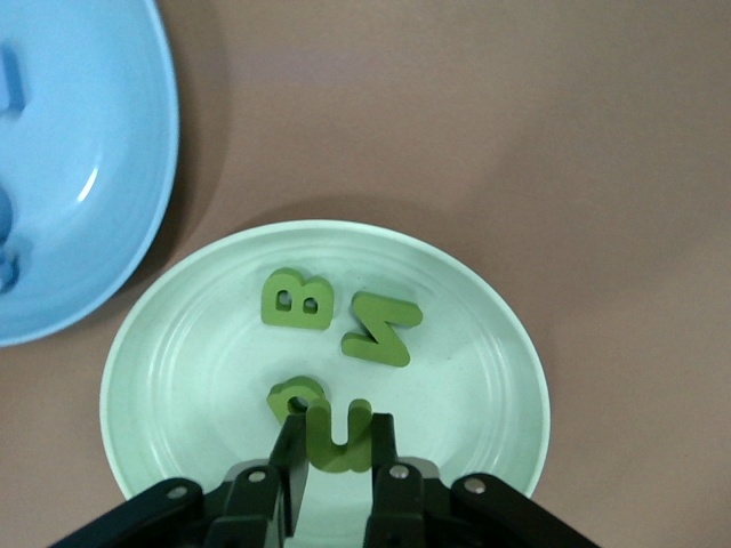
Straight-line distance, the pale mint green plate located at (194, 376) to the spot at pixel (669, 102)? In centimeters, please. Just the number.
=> 24.2
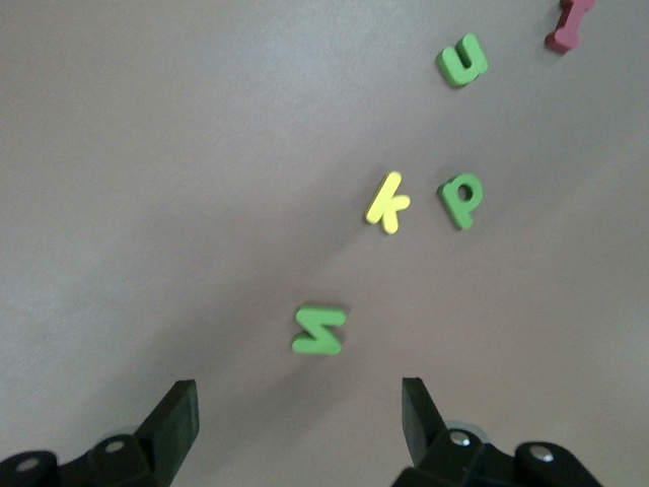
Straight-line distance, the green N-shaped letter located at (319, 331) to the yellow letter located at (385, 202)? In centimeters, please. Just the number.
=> 9.2
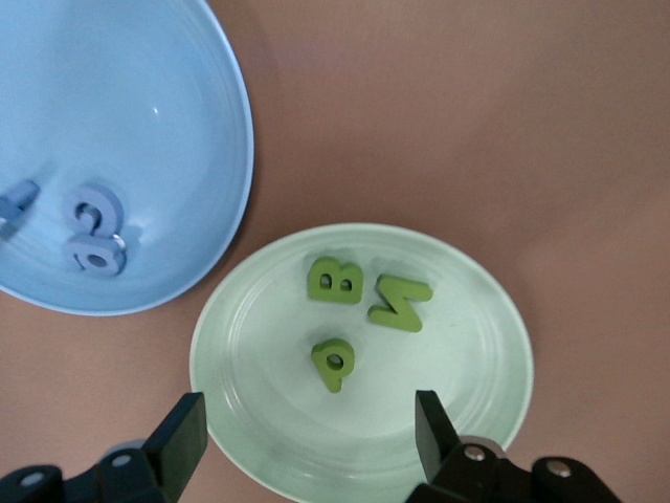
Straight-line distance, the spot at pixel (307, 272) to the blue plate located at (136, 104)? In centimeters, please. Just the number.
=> 12.9
